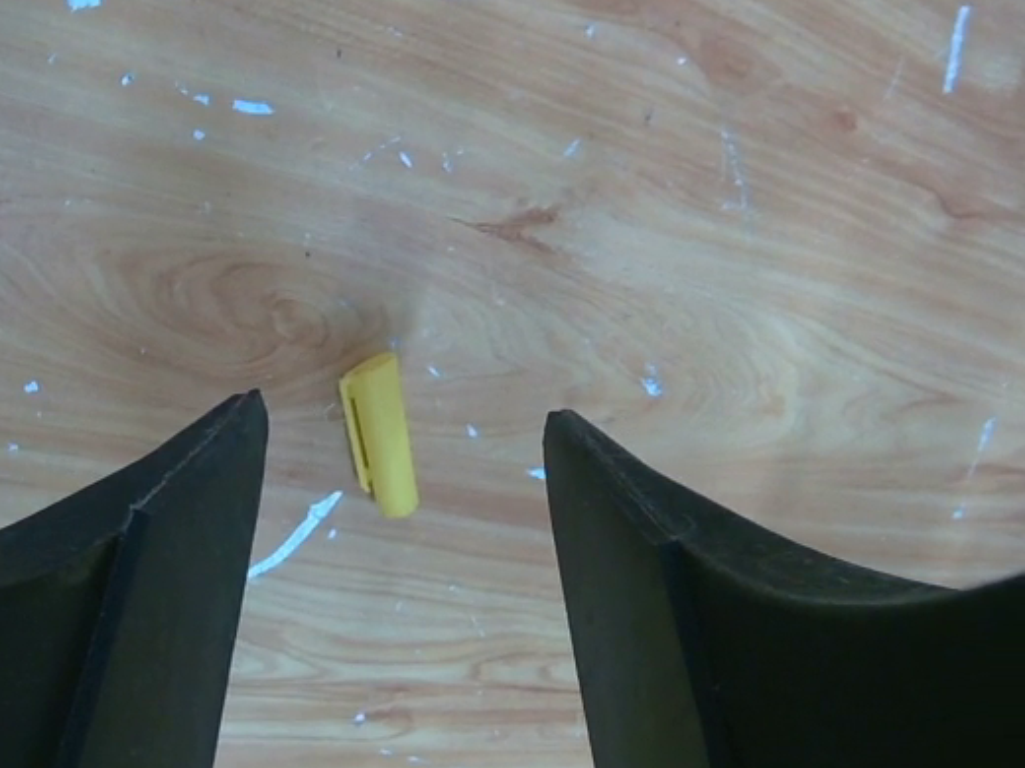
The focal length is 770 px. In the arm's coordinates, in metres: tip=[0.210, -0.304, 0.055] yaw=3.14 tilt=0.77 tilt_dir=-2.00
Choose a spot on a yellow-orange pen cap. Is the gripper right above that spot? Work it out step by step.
Yellow-orange pen cap: at (375, 384)
Spot straight below the gripper: (340, 372)
Error right in the picture ≈ 0.007 m
Error up in the picture ≈ -0.002 m
Picture right, in the arm's axes = (cos(yaw), sin(yaw)) = (cos(3.14), sin(3.14)) = (-1.000, 0.002)
Picture up, in the arm's axes = (-sin(yaw), cos(yaw)) = (-0.002, -1.000)
Move = error right * picture right + error up * picture up = 0.007 * (-1.000, 0.002) + (-0.002) * (-0.002, -1.000) = (-0.007, 0.002) m
Target = tip + move = (0.210, -0.304) + (-0.007, 0.002) = (0.203, -0.302) m
Distance to move = sqrt((-0.007)^2 + 0.002^2) = 0.007 m
Lined up (within 0.02 m)? 0.007 < 0.02, so yes
